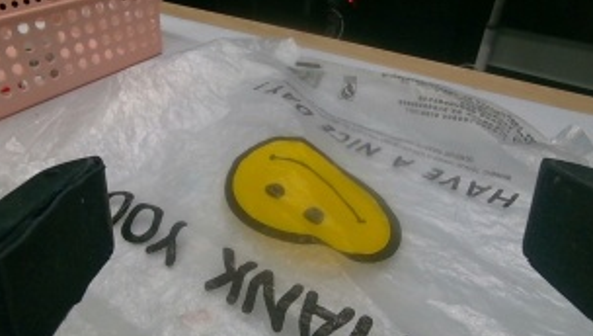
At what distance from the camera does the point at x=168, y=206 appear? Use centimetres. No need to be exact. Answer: About 26 cm from the camera.
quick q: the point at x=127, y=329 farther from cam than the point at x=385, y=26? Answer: no
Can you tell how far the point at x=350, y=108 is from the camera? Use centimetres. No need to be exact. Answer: It's about 34 cm away.
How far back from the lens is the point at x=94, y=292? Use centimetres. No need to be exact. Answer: It's roughly 21 cm from the lens.
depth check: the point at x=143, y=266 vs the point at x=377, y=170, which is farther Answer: The point at x=377, y=170 is further.
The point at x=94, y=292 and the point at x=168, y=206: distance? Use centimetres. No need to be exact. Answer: Best guess: 7 cm.
